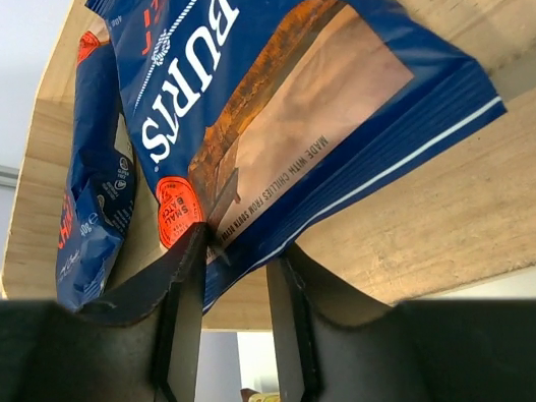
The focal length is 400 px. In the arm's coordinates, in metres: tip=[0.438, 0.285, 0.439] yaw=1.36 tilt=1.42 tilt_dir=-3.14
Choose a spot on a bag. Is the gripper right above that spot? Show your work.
Bag: pixel (284, 91)
Where the gripper would land: (510, 291)
Offset right in the image ≈ 0.052 m (as if seen from straight overhead; perspective puts the point's pixel left of the landing spot)
Offset up in the image ≈ 0.023 m
Image right, in the arm's axes = (cos(yaw), sin(yaw)) = (cos(1.36), sin(1.36)) = (0.209, 0.978)
Image up, in the arm's axes = (-sin(yaw), cos(yaw)) = (-0.978, 0.209)
Move = offset right * image right + offset up * image up = 0.052 * (0.209, 0.978) + 0.023 * (-0.978, 0.209) = (-0.012, 0.056) m
Goal = tip + move = (0.438, 0.285) + (-0.012, 0.056) = (0.426, 0.341) m
Distance to move = sqrt((-0.012)^2 + 0.056^2) = 0.057 m
Lined up (within 0.02 m)? 0.057 >= 0.02, so no
